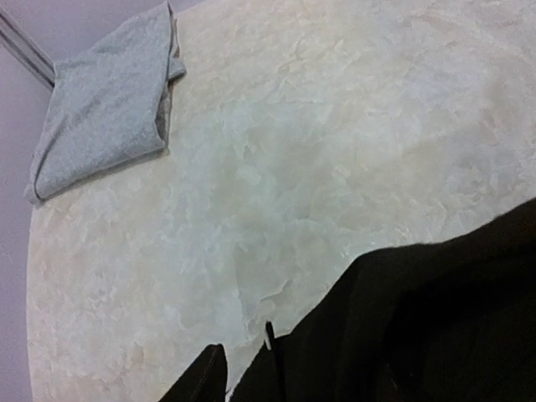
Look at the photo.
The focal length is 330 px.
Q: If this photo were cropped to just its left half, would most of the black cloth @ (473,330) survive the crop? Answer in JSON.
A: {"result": "no"}
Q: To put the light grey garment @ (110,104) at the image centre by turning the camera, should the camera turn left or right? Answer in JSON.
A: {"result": "left"}
